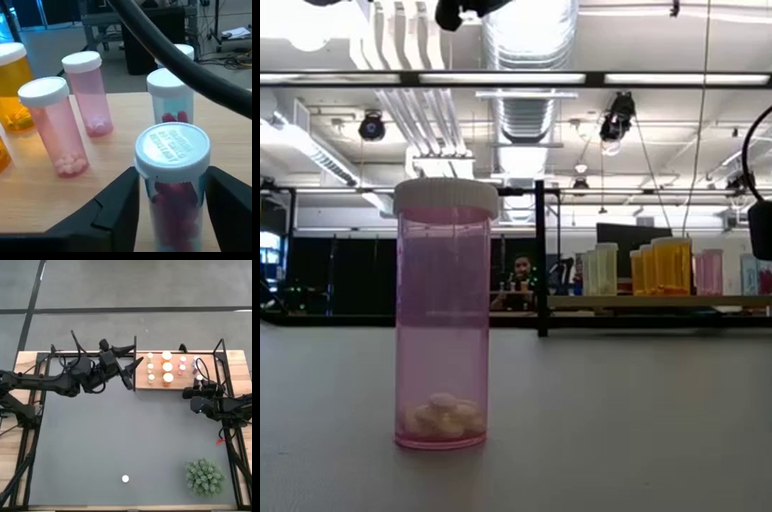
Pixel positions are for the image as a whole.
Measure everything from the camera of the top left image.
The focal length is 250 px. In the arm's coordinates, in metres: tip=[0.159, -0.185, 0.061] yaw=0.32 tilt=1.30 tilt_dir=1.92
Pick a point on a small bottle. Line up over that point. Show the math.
Small bottle: pixel (173, 193)
Going straight down, the gripper lands at: (179, 180)
Error right in the picture: about -0.002 m
Error up in the picture: about -0.017 m
Picture right, in the arm's axes = (cos(yaw), sin(yaw)) = (cos(0.32), sin(0.32)) = (0.949, 0.315)
Picture up, in the arm's axes = (-sin(yaw), cos(yaw)) = (-0.315, 0.949)
Move = error right * picture right + error up * picture up = -0.002 * (0.949, 0.315) + (-0.017) * (-0.315, 0.949) = (0.003, -0.017) m
Goal = tip + move = (0.159, -0.185) + (0.003, -0.017) = (0.162, -0.202) m
Distance to move = sqrt(0.003^2 + (-0.017)^2) = 0.017 m
Lined up to begin with (within 0.02 m)? 0.017 < 0.02, so yes
